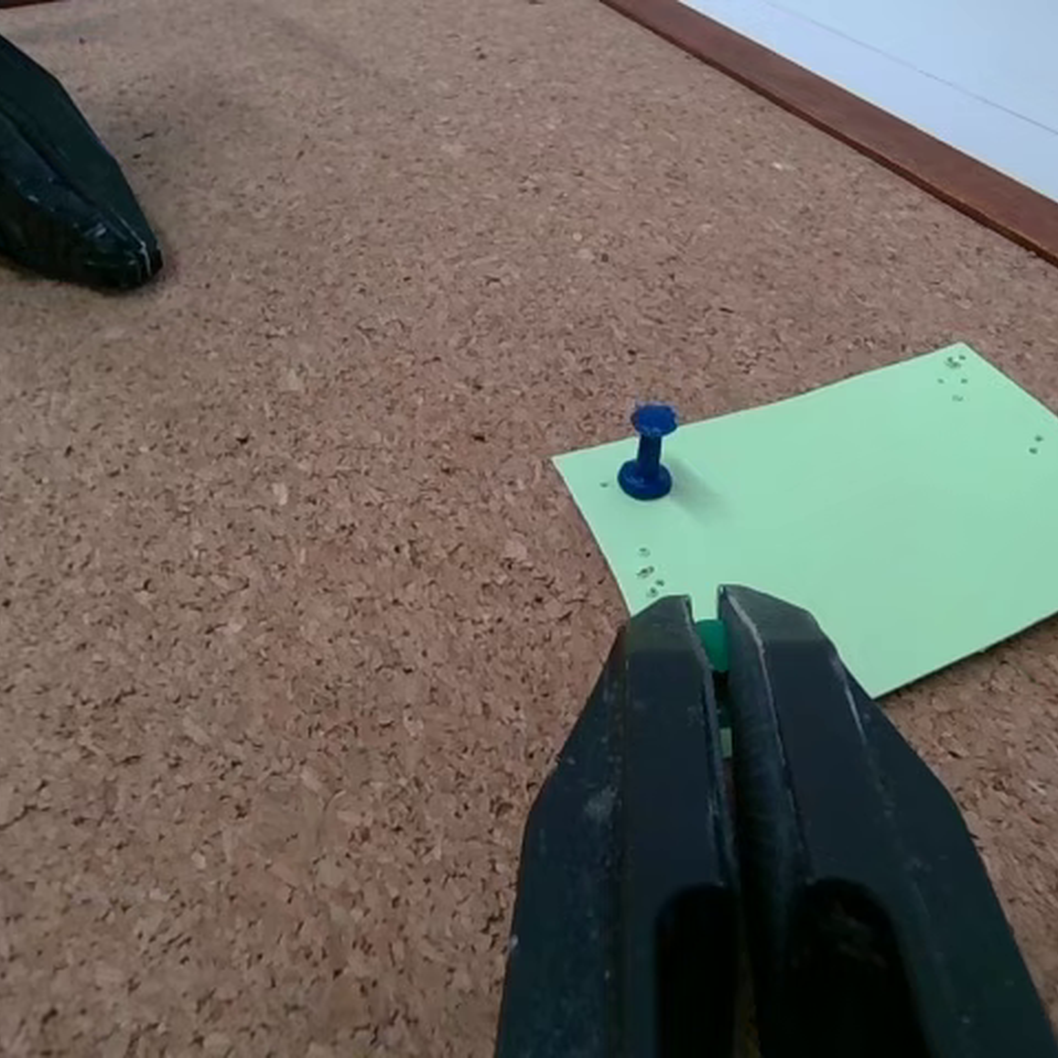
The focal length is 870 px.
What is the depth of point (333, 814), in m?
0.10
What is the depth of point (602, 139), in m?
0.20
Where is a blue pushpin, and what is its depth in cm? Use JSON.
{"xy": [642, 479], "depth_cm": 12.6}
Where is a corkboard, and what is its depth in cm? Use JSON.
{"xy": [274, 600], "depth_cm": 11.2}
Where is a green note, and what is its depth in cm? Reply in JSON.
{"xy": [911, 501], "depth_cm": 12.7}
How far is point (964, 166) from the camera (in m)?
0.20
